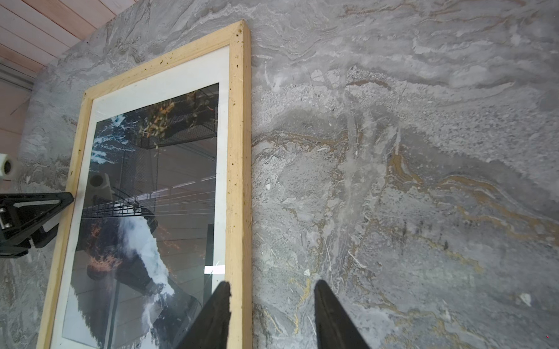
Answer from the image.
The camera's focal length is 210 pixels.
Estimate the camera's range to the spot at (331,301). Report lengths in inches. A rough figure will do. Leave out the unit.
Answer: 3
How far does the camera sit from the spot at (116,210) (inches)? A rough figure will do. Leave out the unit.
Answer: 12
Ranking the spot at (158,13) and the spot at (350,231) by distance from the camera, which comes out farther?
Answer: spot at (158,13)
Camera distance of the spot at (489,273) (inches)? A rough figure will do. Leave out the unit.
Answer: 6
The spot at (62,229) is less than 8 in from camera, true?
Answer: no
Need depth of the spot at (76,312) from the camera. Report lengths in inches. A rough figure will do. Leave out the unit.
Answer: 12
